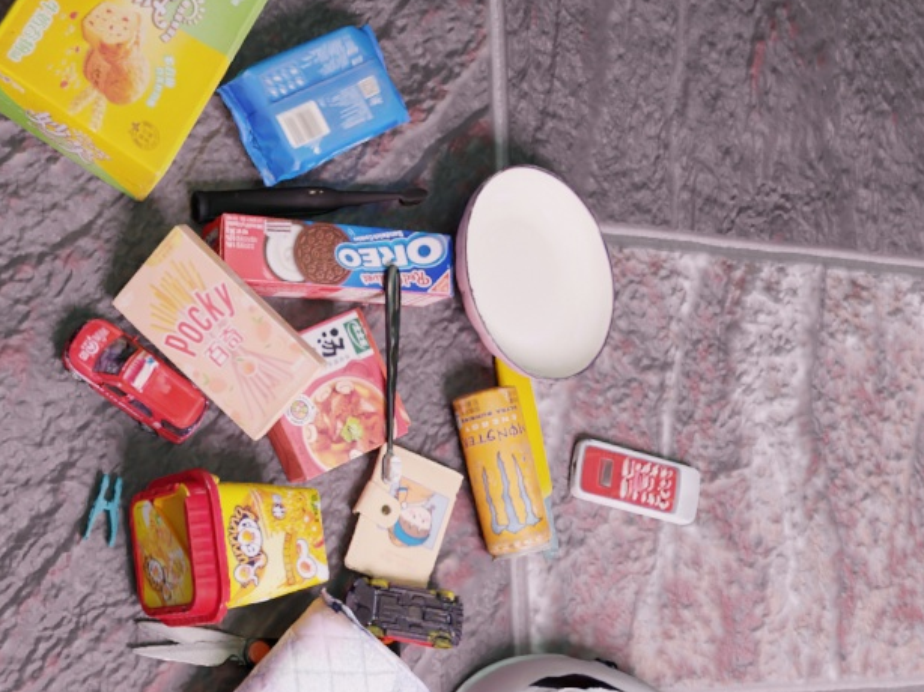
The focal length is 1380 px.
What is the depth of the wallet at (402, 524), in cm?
117.3
